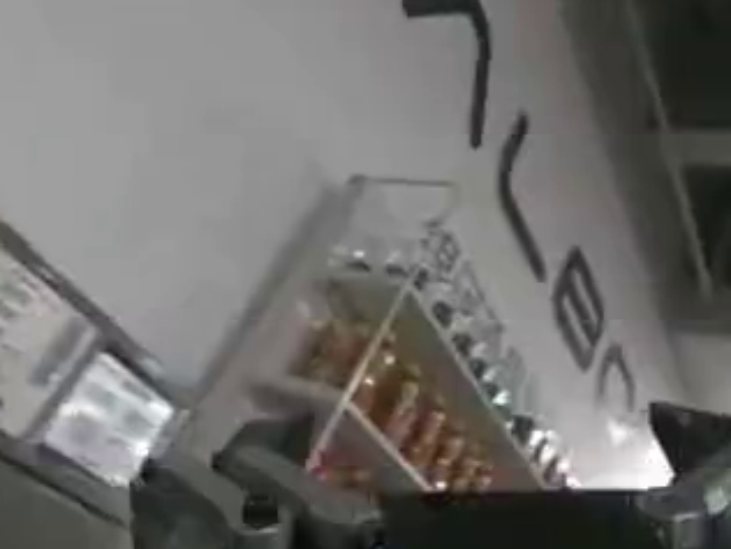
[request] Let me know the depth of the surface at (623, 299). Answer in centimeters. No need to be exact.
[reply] 475
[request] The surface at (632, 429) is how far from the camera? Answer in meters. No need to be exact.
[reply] 5.25
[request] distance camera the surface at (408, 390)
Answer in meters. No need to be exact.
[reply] 2.24
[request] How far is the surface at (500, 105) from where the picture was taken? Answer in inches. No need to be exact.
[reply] 126
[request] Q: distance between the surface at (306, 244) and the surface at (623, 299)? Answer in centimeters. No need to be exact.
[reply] 303
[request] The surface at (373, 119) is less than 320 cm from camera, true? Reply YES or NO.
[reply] YES
